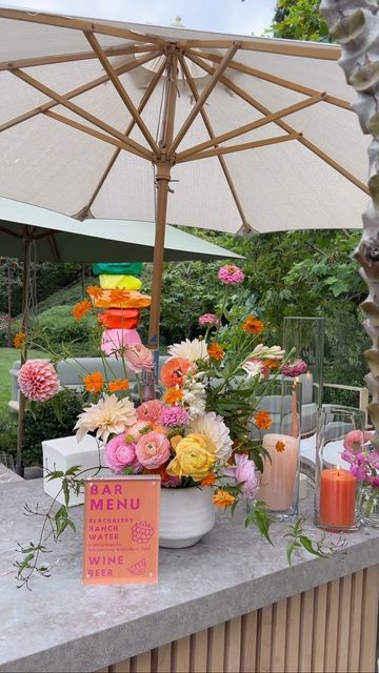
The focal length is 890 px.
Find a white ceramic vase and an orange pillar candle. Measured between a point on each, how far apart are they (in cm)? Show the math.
White ceramic vase: at (185, 515), depth ≈ 162.3 cm
Orange pillar candle: at (337, 497), depth ≈ 175.9 cm
Difference in the image plane ≈ 29.9 cm
Depth difference = 175.9 − 162.3 = 13.6 cm
Distance = √(difference in the image plane² + depth difference²) = √(29.9² + 13.6²) = 32.8 cm
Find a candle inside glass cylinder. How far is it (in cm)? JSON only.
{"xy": [279, 471], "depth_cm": 178.2}
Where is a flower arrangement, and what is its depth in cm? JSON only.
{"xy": [179, 413], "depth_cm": 158.8}
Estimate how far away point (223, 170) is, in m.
3.63
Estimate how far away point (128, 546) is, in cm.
155.1
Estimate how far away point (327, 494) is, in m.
1.77
